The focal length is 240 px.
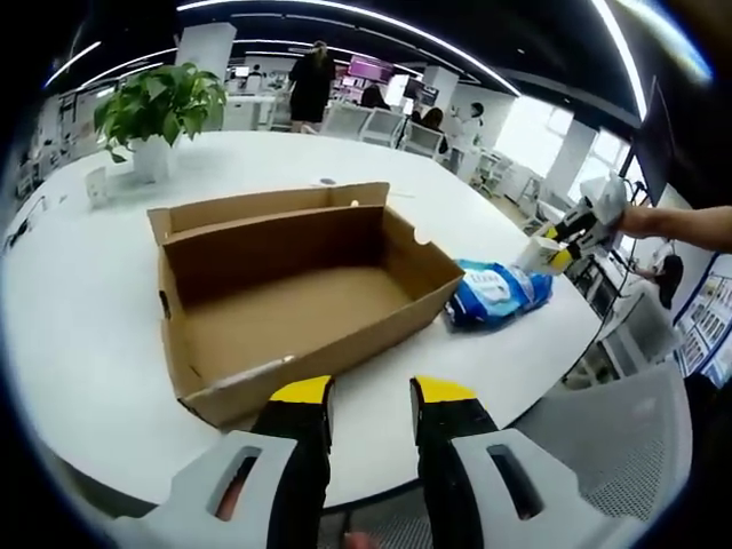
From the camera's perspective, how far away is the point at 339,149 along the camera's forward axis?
84.3 centimetres

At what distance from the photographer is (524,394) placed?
0.836 feet

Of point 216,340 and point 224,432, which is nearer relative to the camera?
point 224,432

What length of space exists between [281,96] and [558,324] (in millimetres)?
3240

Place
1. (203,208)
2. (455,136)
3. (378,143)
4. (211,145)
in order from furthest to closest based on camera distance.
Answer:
1. (455,136)
2. (378,143)
3. (211,145)
4. (203,208)

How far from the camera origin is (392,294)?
330 millimetres

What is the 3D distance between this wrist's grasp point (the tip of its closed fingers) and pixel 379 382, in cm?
12.4

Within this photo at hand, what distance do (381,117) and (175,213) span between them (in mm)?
2537

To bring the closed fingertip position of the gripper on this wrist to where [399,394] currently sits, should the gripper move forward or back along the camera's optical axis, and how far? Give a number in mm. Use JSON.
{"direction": "forward", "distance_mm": 102}

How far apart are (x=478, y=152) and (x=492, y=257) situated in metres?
3.920

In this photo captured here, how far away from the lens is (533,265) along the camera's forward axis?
348 mm

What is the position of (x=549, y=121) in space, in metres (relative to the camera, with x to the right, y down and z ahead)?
(3.694, -3.183, 3.347)

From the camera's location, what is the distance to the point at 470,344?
0.301m

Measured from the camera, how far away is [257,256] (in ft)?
0.826

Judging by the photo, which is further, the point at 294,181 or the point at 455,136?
the point at 455,136

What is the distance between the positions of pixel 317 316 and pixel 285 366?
5.12 inches

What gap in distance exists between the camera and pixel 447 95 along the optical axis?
191.39 inches

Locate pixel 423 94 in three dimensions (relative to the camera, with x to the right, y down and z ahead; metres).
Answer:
(0.776, -2.833, 3.033)

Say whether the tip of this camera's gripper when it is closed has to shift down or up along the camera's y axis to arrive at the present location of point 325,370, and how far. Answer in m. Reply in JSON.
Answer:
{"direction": "down", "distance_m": 0.031}

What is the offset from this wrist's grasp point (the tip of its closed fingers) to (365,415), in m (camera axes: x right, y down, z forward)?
(-0.007, 0.085, 0.076)

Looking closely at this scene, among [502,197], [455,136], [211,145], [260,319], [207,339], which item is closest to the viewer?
[207,339]

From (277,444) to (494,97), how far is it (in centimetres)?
687.1

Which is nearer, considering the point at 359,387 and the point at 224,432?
the point at 224,432

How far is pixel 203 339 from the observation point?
198 mm

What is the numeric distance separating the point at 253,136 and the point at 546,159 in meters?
5.265

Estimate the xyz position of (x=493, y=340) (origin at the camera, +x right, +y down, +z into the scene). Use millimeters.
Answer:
(176, 101, 318)

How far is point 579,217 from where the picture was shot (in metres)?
0.299
